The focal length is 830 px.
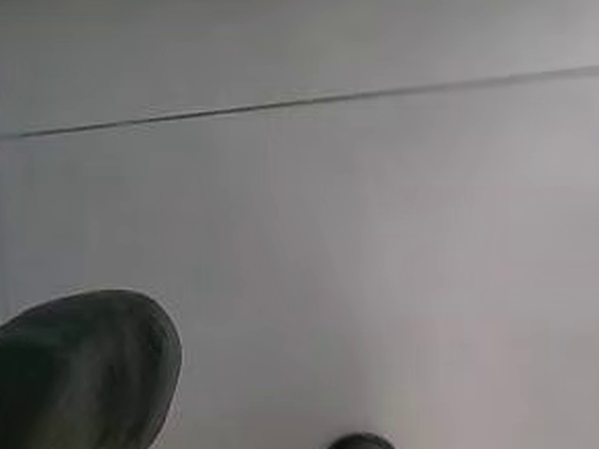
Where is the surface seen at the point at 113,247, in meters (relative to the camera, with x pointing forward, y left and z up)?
(0.652, 0.141, -0.019)

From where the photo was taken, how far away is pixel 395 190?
62.8 cm

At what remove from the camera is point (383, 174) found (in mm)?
629

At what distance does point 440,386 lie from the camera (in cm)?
61.9

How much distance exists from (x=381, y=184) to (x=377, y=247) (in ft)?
0.158

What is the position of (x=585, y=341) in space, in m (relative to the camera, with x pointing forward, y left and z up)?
(0.605, -0.216, -0.089)

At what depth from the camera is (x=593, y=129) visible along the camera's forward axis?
0.612 m

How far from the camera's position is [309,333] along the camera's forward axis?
63.4 cm

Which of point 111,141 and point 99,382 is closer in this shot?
point 99,382

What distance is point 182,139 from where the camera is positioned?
0.652 m

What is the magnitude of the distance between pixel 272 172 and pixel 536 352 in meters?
0.243

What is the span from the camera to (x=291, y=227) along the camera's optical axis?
0.637m

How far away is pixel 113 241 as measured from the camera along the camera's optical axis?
0.653 metres

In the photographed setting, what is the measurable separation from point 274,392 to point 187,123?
21.9 cm

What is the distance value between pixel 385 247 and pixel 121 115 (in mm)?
232

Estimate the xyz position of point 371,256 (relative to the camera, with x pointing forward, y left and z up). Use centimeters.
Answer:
(62.9, -5.5, -2.5)

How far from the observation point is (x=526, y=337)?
61.2 cm

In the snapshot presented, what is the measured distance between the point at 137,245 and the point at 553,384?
0.334 metres

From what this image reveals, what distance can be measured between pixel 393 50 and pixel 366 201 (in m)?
0.121

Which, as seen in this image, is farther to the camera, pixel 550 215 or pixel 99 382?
pixel 550 215
